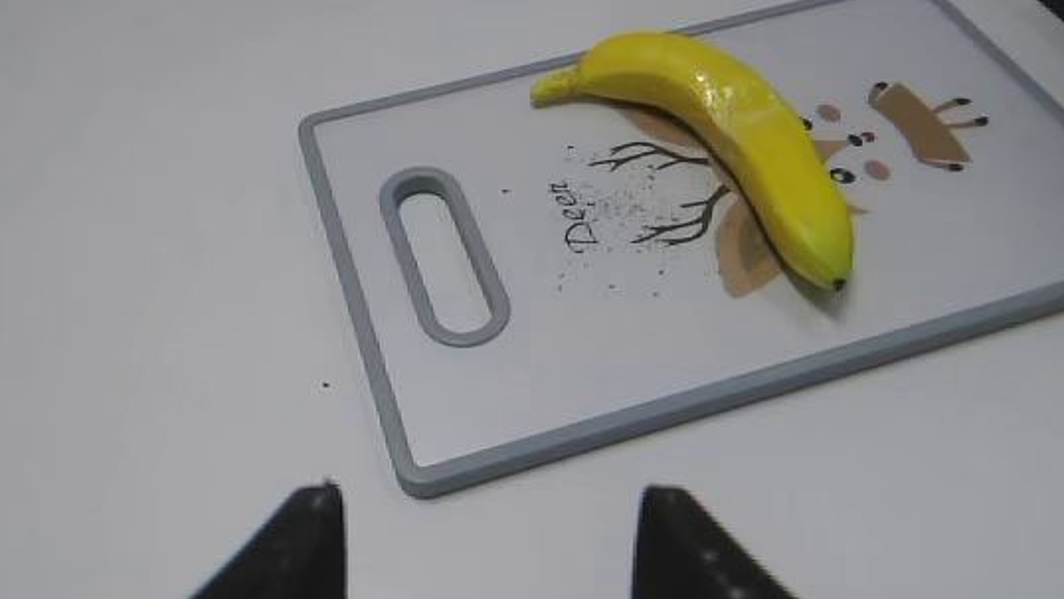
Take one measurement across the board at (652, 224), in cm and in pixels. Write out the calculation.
Actual size ≈ 36.1 cm
Endpoints: (350, 312), (1059, 107)
Apparent size = sqrt((1059 - 350)^2 + (312 - 107)^2) = 738 px
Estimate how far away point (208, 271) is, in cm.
44.6
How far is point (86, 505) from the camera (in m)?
0.38
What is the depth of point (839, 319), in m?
0.41
